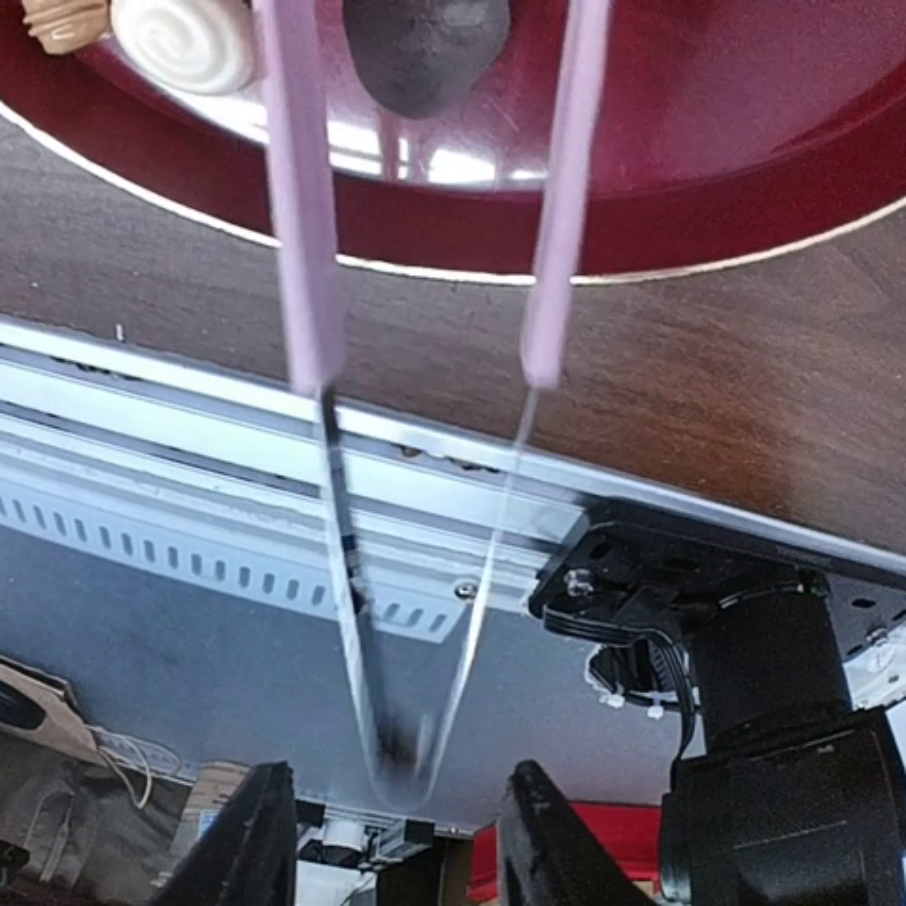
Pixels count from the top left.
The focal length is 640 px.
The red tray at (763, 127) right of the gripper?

Yes.

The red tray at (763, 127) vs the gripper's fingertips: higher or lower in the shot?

Higher.

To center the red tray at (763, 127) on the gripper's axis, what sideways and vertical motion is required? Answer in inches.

Right by 3.4 in, then up by 4.3 in.

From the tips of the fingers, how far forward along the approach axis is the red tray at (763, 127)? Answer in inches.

3.1 in.

